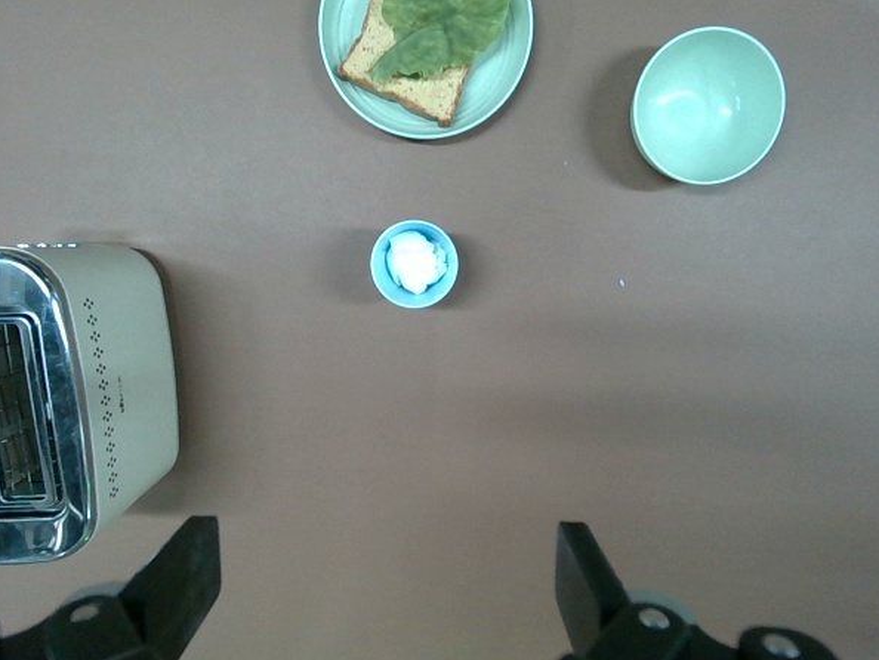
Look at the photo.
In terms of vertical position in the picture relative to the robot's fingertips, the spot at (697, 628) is further down.
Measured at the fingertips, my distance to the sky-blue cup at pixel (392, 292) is 39.6 cm.
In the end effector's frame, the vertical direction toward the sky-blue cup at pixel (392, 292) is up.
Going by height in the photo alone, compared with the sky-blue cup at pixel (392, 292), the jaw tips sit lower.
